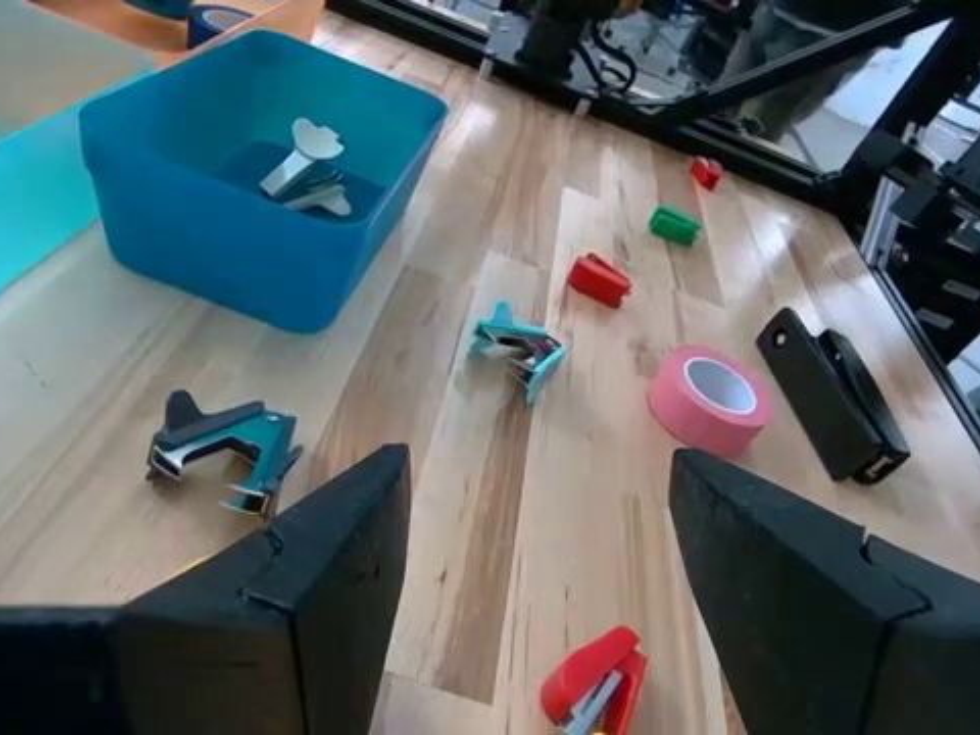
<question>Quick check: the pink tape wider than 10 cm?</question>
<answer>No.</answer>
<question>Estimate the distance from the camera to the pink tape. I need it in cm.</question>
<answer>35.9</answer>
